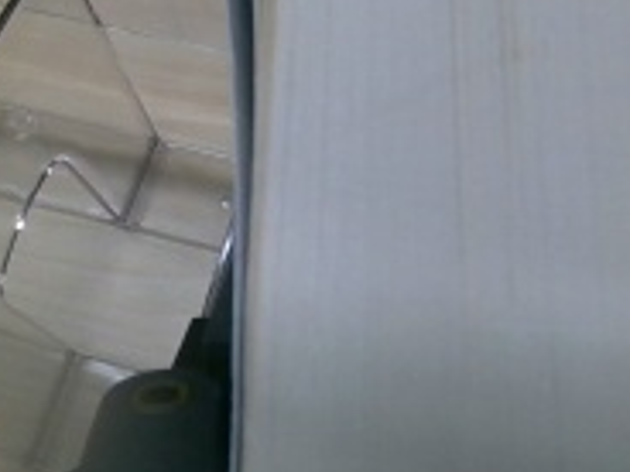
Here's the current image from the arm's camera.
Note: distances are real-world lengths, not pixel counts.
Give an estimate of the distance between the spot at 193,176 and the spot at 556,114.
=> Around 26.4 cm.
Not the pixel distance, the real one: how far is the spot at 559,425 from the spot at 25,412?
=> Around 26.0 cm.
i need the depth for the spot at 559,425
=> Around 6.1 cm.
